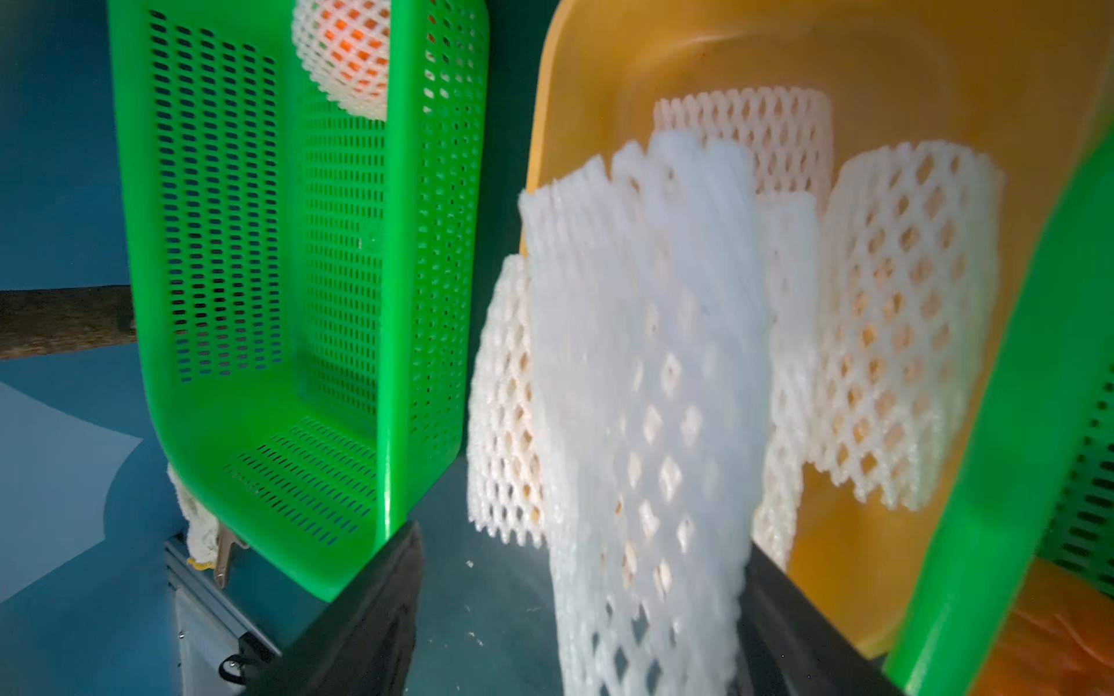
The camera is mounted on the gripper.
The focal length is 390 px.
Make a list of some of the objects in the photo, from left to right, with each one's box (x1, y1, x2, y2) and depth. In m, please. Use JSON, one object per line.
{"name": "green plastic basket", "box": [109, 0, 489, 600], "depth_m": 0.340}
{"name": "orange fruit", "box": [319, 0, 390, 97], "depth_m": 0.191}

